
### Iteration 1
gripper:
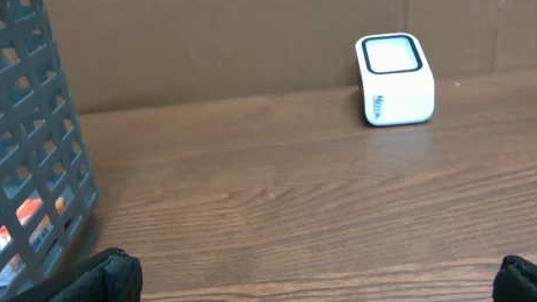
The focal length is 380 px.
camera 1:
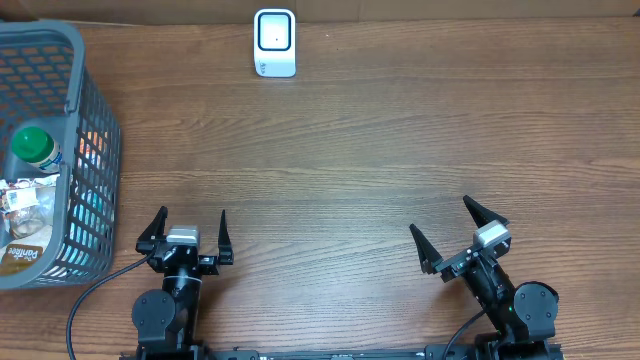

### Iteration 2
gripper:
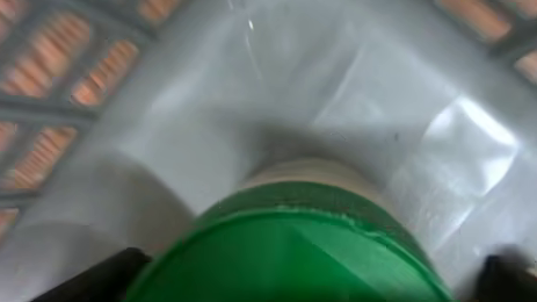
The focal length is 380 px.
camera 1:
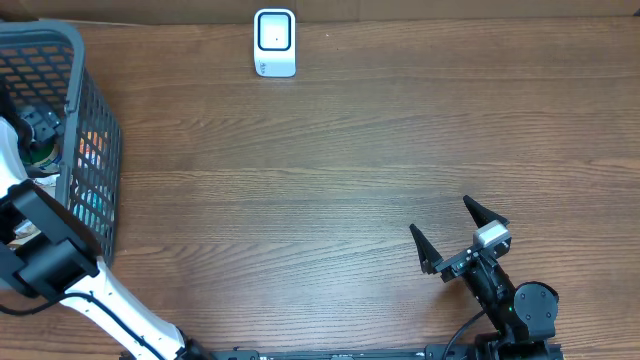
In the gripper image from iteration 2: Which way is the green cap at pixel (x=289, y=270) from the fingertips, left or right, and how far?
Best guess: 0.3cm left.

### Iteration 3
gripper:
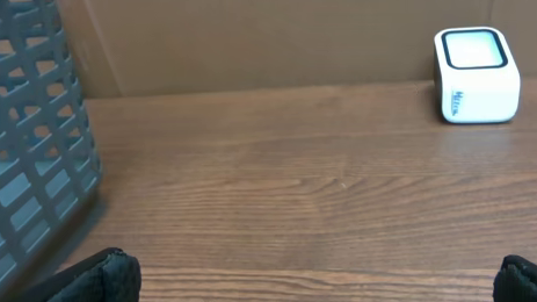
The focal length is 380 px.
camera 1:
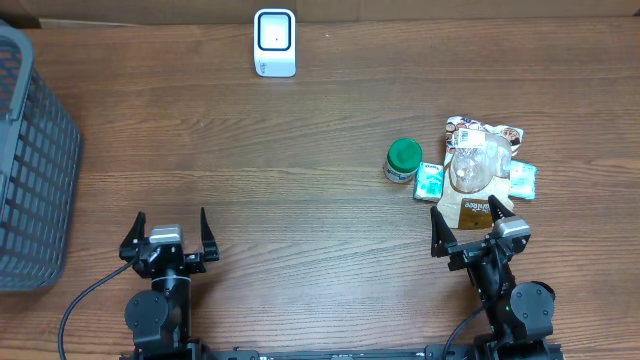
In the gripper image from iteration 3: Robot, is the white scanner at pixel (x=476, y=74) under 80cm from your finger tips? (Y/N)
Y.
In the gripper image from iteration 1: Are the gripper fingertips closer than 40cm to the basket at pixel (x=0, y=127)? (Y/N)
Y.
